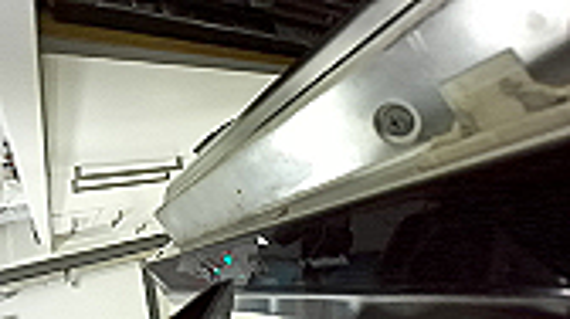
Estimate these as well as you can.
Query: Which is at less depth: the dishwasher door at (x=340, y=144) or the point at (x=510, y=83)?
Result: point at (x=510, y=83)
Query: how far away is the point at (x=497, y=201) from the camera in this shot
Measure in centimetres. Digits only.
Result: 10.4
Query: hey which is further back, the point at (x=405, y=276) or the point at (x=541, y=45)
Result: point at (x=405, y=276)
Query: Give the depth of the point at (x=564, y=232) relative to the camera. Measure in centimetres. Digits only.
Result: 9.4
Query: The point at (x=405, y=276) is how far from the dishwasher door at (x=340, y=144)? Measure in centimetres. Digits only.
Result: 6.6
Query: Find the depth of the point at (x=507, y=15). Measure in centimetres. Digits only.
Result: 9.5
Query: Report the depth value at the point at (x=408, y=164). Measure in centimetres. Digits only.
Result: 12.6
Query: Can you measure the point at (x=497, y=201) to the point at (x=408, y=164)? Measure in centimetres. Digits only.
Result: 3.3
